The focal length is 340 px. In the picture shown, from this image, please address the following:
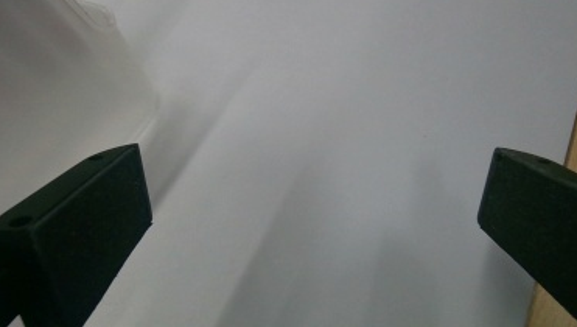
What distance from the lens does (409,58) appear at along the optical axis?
0.166m

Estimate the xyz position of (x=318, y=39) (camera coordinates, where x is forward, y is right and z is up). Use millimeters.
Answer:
(188, 17, 69)

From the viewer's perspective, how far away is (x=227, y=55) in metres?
0.199

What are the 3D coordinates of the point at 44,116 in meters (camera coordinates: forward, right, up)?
(0.133, -0.097, 0.019)

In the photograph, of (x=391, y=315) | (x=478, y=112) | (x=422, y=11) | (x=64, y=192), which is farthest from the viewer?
(x=422, y=11)

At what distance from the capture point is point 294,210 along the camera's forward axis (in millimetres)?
140

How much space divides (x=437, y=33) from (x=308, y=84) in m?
0.070

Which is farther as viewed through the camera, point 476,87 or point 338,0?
point 338,0

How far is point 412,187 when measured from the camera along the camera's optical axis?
0.133 m

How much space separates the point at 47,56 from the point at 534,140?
19.0 cm

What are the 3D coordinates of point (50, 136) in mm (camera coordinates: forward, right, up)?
(139, -98, 11)

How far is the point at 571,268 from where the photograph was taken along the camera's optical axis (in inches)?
2.64

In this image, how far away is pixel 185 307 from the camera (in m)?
0.130

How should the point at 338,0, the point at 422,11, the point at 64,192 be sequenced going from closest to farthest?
the point at 64,192, the point at 422,11, the point at 338,0

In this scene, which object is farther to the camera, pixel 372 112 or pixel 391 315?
pixel 372 112

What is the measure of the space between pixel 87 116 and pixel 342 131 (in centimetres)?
11.5

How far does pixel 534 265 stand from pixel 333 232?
0.068 metres

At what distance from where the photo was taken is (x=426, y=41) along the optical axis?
169 millimetres

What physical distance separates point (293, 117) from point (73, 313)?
12.2 centimetres

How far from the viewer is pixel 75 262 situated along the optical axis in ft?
0.208

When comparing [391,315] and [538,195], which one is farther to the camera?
[391,315]

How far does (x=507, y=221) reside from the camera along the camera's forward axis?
3.23 inches

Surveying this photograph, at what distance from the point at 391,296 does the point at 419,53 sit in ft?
0.381
